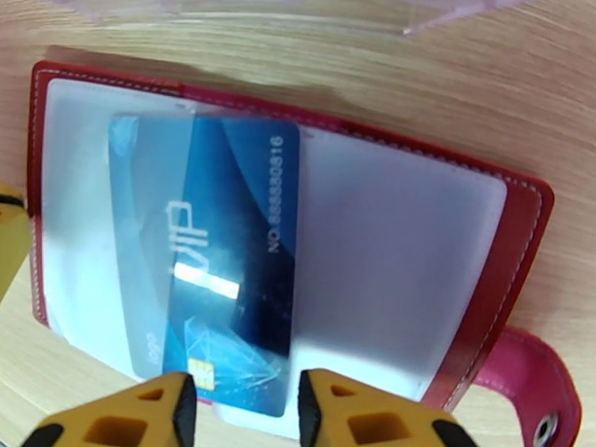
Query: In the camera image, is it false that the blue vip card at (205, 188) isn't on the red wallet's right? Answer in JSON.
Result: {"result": "no"}
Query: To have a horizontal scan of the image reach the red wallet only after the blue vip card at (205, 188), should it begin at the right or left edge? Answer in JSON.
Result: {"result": "left"}
